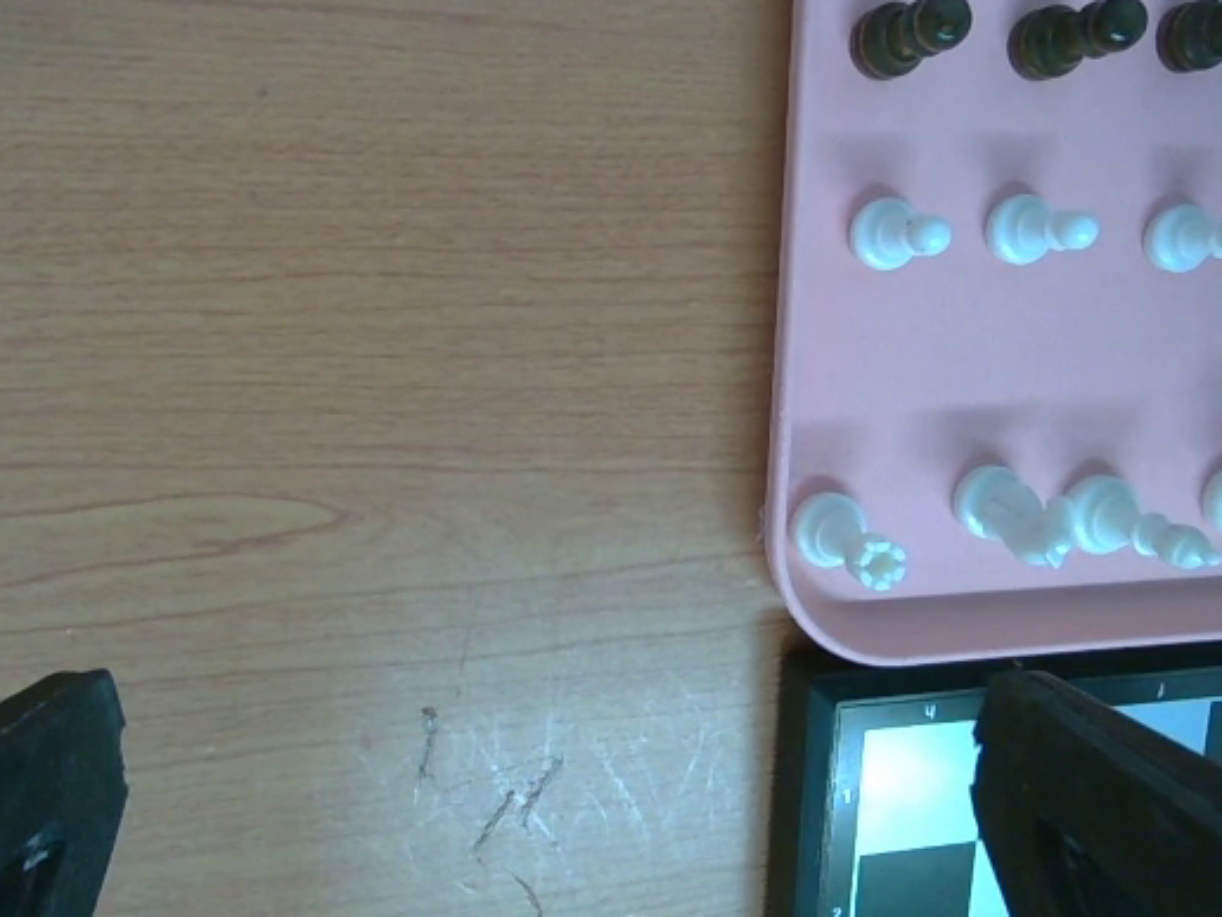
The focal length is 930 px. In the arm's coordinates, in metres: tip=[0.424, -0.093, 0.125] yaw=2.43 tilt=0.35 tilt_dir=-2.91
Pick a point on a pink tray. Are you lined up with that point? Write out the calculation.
Pink tray: at (1069, 366)
Spot straight below the gripper: (442, 478)
Error right in the picture ≈ 0.153 m
Error up in the picture ≈ 0.022 m
Picture right, in the arm's axes = (cos(yaw), sin(yaw)) = (cos(2.43), sin(2.43)) = (-0.757, 0.653)
Picture up, in the arm's axes = (-sin(yaw), cos(yaw)) = (-0.653, -0.757)
Move = error right × picture right + error up × picture up = 0.153 × (-0.757, 0.653) + 0.022 × (-0.653, -0.757) = (-0.130, 0.083) m
Goal = tip + move = (0.424, -0.093) + (-0.130, 0.083) = (0.294, -0.010) m
Length of the move = √((-0.130)² + 0.083²) = 0.154 m
Lined up (within 0.02 m)? 0.154 ≥ 0.02, so no
